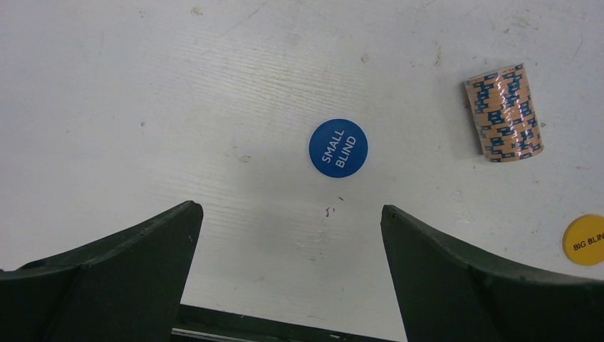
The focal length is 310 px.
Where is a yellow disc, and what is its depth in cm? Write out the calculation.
Location: (584, 235)
Opposite edges: (583, 216), (583, 264)
Apparent size = 264 − 216 = 48 px
Physical size ≈ 4.6 cm
Distance from the camera = focal length × physical size / apparent size = 310 × 4.6 / 48 = 29.7 cm
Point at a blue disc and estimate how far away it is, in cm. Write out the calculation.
Location: (338, 146)
Opposite edges: (309, 148), (367, 148)
Apparent size = 367 − 309 = 58 px
Physical size ≈ 4.9 cm
Distance from the camera = focal length × physical size / apparent size = 310 × 4.9 / 58 = 26.2 cm
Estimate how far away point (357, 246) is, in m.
0.27
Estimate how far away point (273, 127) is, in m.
0.25
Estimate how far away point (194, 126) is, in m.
0.25
